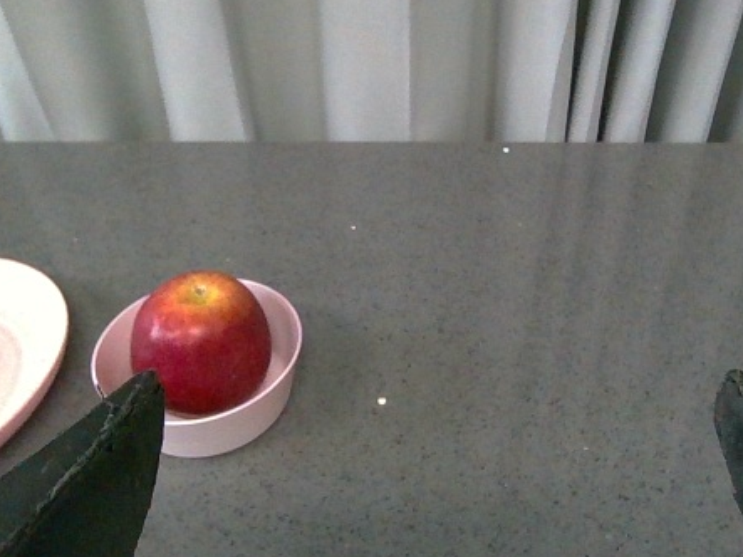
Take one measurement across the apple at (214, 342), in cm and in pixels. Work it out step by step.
True size ≈ 7.5 cm
Edges: (131, 342), (270, 342)
Size in the image = 270 − 131 = 139 px
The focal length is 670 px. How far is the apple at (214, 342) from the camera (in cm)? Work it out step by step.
Distance = focal length × true size ÷ size in the image = 670 × 7.5 ÷ 139 = 36.2 cm
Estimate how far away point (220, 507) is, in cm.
34.7
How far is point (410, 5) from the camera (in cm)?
62.8
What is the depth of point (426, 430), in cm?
39.0
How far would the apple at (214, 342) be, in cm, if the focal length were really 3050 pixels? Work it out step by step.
Distance = focal length × true size ÷ size in the image = 3050 × 7.5 ÷ 139 = 164.6 cm
